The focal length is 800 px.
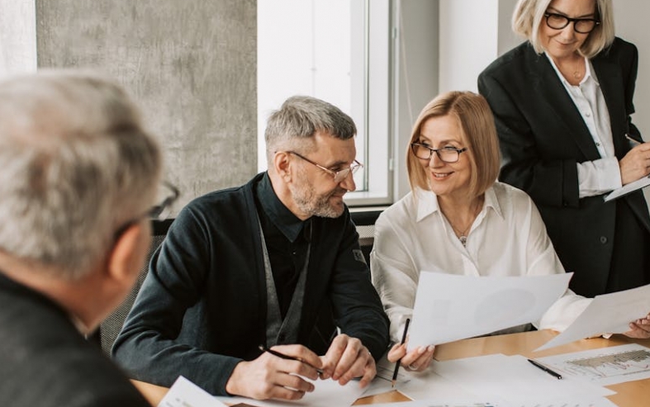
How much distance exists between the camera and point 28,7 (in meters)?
2.61

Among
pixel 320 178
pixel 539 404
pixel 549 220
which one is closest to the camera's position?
pixel 539 404

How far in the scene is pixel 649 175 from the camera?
2286 mm

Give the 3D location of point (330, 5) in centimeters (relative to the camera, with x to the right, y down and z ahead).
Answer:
(3, -84, 337)

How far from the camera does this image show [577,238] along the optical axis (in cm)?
251

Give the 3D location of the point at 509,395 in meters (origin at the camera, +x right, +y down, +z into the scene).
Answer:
(0.36, 0.37, 1.52)

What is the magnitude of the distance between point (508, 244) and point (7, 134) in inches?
69.7

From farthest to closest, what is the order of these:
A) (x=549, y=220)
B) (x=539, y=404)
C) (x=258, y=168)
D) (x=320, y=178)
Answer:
(x=258, y=168)
(x=549, y=220)
(x=320, y=178)
(x=539, y=404)

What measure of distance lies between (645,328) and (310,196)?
0.88m

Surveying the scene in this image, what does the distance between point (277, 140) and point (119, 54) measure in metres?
1.03

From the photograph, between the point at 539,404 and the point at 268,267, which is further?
the point at 268,267

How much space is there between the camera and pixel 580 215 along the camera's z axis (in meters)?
2.49

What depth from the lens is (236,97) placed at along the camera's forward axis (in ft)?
9.69

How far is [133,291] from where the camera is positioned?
78.5 inches

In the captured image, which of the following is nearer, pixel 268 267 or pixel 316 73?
pixel 268 267

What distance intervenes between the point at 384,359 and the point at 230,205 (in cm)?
53

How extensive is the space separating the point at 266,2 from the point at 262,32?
127 mm

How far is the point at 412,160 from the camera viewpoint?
2.29m

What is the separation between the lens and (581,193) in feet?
8.02

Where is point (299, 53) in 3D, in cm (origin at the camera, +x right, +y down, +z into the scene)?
(-10, -62, 332)

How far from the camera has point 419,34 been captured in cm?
337

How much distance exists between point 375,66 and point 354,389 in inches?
81.3
